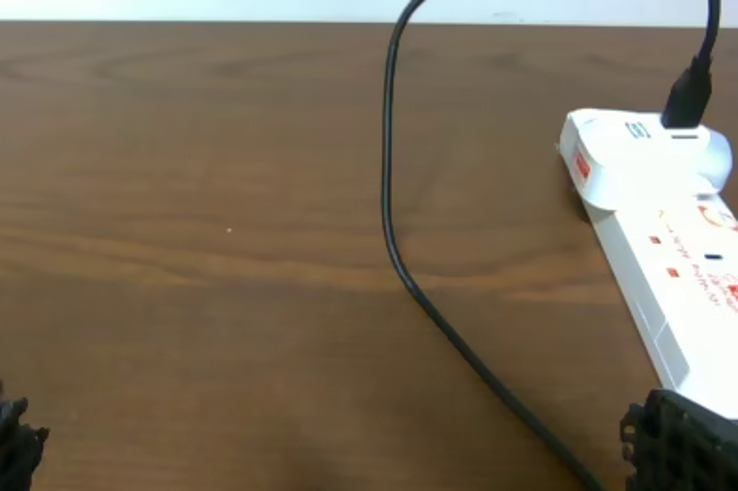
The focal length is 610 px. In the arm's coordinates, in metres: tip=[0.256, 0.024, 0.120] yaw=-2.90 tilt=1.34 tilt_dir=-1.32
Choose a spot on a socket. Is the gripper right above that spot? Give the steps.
Socket: at (697, 265)
Going straight down, the gripper lands: below the picture
Gap right in the picture ≈ 0.166 m
Gap up in the picture ≈ 0.153 m
Picture right, in the arm's axes = (cos(yaw), sin(yaw)) = (cos(-2.90), sin(-2.90)) = (-0.971, -0.239)
Picture up, in the arm's axes = (-sin(yaw), cos(yaw)) = (0.239, -0.971)
Move = gap right · picture right + gap up · picture up = 0.166 · (-0.971, -0.239) + 0.153 · (0.239, -0.971) = (-0.125, -0.188) m
New position = tip + move = (0.256, 0.024) + (-0.125, -0.188) = (0.131, -0.164) m
Distance to move = √((-0.125)² + (-0.188)²) = 0.226 m
Lined up (within 0.02 m)? 0.226 ≥ 0.02, so no
